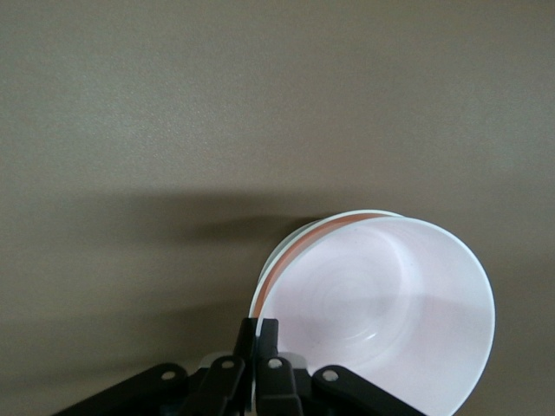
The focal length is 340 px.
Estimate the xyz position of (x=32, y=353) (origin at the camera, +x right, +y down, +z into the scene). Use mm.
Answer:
(-139, 79, 187)

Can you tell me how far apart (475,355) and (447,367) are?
0.016 metres

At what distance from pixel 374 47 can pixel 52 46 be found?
180 mm

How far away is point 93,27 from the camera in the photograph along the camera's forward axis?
174 millimetres

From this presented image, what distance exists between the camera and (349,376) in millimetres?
109

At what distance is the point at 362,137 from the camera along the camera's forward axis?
214 mm

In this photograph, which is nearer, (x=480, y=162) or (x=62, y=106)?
(x=62, y=106)

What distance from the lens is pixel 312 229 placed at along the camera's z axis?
173mm

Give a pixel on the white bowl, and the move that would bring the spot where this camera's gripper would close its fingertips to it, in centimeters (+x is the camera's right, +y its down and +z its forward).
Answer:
(299, 241), offset (2.0, -4.7, 0.6)

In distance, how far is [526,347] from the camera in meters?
0.269

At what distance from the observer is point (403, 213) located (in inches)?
8.97

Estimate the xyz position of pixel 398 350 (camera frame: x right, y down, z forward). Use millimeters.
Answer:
(70, 82, 197)

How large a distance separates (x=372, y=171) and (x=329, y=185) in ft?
0.100

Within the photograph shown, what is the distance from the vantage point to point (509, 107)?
0.236 metres

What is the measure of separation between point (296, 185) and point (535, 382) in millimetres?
264

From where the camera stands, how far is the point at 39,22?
168 millimetres

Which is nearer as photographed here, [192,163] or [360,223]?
[360,223]

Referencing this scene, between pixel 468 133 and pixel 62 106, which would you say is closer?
pixel 62 106
